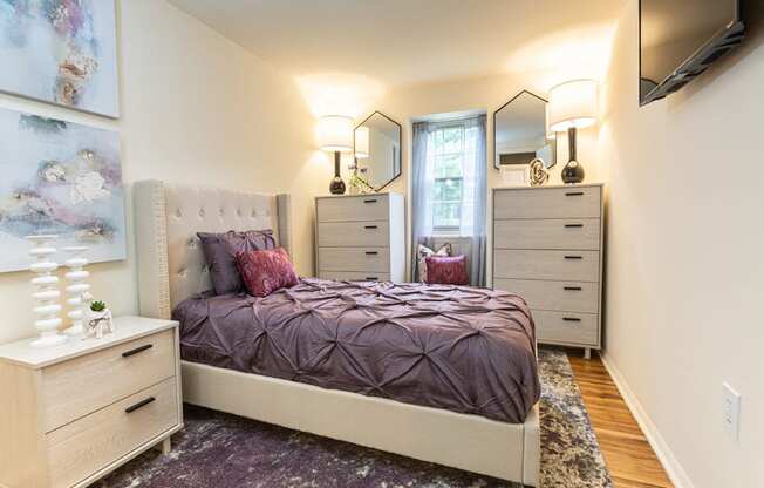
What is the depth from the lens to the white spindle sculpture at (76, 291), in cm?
150.5
